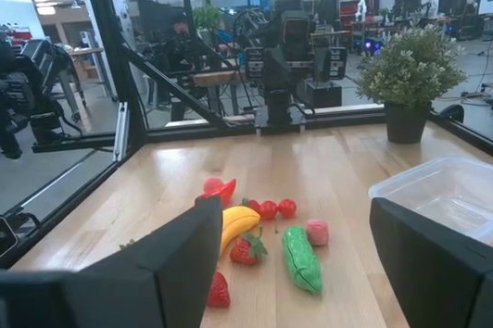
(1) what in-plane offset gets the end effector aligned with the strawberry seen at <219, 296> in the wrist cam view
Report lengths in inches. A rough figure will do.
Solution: left: 2 and down: 6
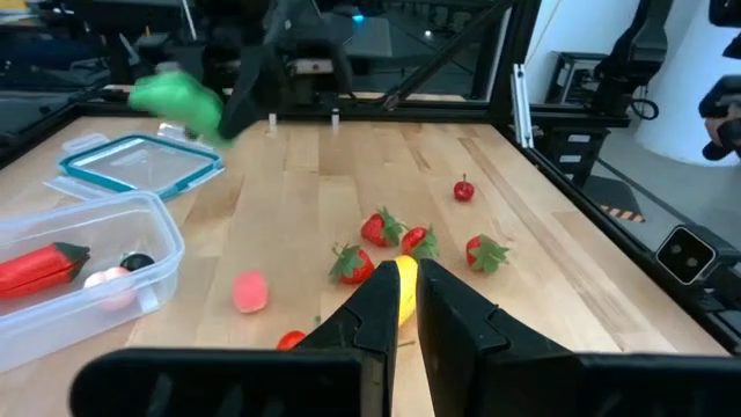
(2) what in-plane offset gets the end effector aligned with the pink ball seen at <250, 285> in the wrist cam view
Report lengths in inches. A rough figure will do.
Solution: left: 4 and down: 4
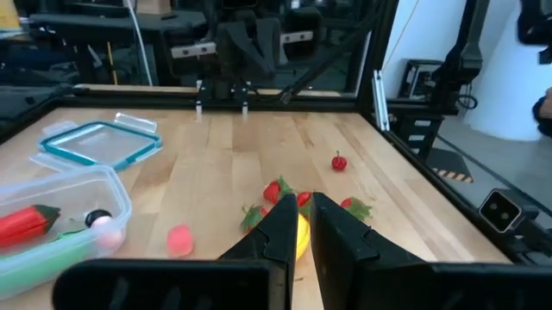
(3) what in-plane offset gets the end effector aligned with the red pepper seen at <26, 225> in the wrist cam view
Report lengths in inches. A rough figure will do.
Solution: left: 11 and down: 4
